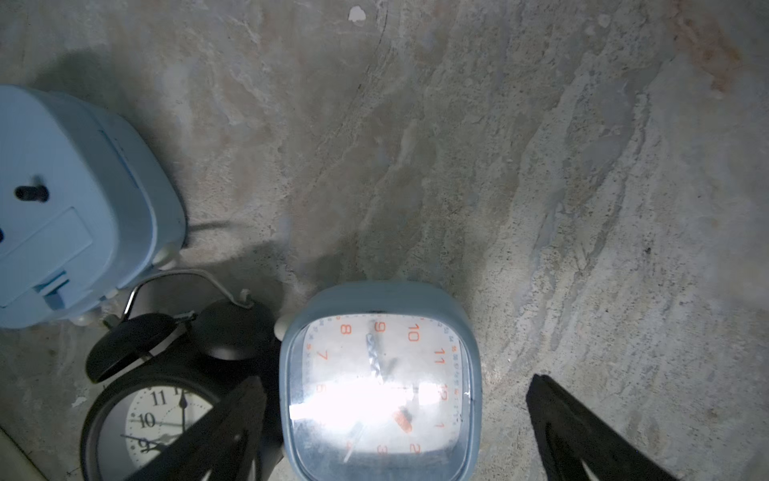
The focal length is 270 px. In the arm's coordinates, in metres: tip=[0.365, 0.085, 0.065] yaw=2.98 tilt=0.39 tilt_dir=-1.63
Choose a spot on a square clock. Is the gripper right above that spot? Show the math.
Square clock: at (380, 383)
Where the gripper would land: (395, 352)
Error right in the picture ~ -0.008 m
Error up in the picture ~ -0.014 m
Picture right, in the arm's axes = (cos(yaw), sin(yaw)) = (cos(2.98), sin(2.98)) = (-0.987, 0.161)
Picture up, in the arm's axes = (-sin(yaw), cos(yaw)) = (-0.161, -0.987)
Move = error right * picture right + error up * picture up = -0.008 * (-0.987, 0.161) + (-0.014) * (-0.161, -0.987) = (0.010, 0.013) m
New position = tip + move = (0.365, 0.085) + (0.010, 0.013) = (0.375, 0.098) m
Length of the move = sqrt(0.010**2 + 0.013**2) = 0.016 m
Lined up (within 0.02 m)? 0.016 < 0.02, so yes
